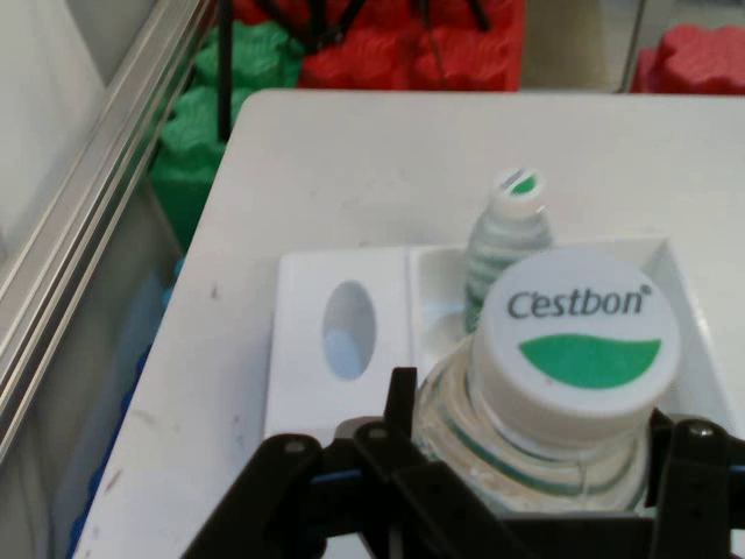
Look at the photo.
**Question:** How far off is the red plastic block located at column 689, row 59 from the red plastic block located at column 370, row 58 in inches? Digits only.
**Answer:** 15.6

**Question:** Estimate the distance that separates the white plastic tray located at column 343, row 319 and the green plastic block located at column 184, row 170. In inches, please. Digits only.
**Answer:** 17.3

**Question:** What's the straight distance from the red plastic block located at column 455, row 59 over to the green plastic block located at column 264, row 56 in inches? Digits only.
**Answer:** 10.4

